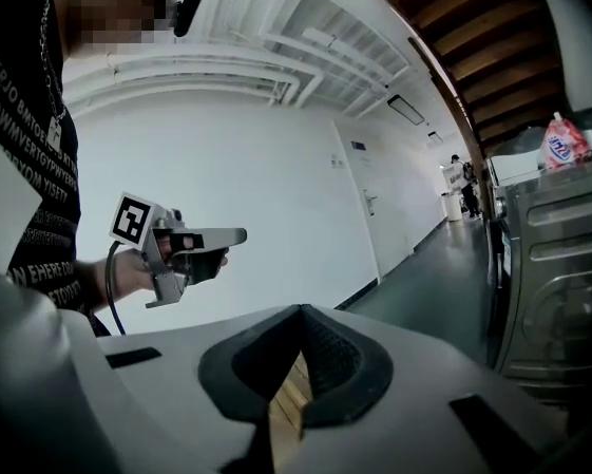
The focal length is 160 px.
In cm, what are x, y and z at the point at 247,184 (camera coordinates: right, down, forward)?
(-38.7, -41.6, 119.6)

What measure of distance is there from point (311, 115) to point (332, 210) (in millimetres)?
1188

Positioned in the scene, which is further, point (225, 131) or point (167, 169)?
point (225, 131)

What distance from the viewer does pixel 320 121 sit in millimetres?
1639

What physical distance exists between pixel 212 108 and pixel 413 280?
107.60 inches

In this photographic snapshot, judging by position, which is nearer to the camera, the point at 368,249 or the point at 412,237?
the point at 368,249

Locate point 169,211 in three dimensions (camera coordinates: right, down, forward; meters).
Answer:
(-0.214, -0.040, 0.227)

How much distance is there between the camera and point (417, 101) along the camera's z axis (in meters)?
1.881

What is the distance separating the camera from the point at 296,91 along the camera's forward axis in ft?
4.090

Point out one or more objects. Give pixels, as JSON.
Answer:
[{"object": "washing machine", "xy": [566, 273]}]

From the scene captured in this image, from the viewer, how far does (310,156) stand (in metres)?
1.508

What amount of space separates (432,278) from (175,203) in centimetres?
251.1

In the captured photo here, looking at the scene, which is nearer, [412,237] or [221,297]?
[221,297]

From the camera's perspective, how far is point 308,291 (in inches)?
53.32

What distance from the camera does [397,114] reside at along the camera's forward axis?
2276 millimetres

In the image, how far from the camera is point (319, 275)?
1419 mm

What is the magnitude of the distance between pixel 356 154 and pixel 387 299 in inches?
70.45

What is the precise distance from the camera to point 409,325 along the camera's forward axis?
3.210 feet
